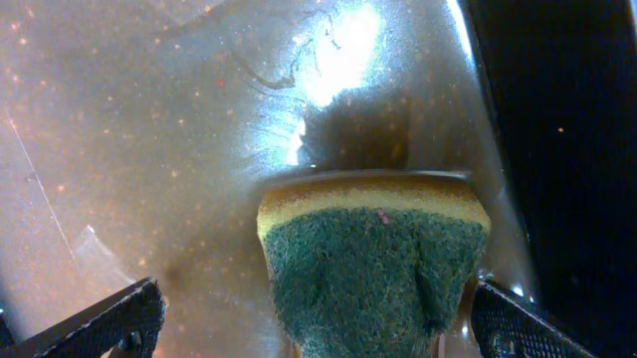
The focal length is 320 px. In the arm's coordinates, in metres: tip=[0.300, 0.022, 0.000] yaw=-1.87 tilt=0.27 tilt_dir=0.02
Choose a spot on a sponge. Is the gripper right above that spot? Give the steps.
Sponge: pixel (372, 239)
Where the gripper would land: (314, 296)
Error right in the picture ≈ 0.014 m
Error up in the picture ≈ 0.025 m
Picture right, in the arm's axes = (cos(yaw), sin(yaw)) = (cos(-1.87), sin(-1.87)) = (-0.295, -0.956)
Picture up, in the arm's axes = (-sin(yaw), cos(yaw)) = (0.956, -0.295)
Move = error right × picture right + error up × picture up = 0.014 × (-0.295, -0.956) + 0.025 × (0.956, -0.295) = (0.020, -0.021) m
Goal = tip + move = (0.300, 0.022) + (0.020, -0.021) = (0.320, 0.001) m
Length of the move = √(0.020² + (-0.021)²) = 0.029 m
Lined up (within 0.02 m)? 0.029 ≥ 0.02, so no
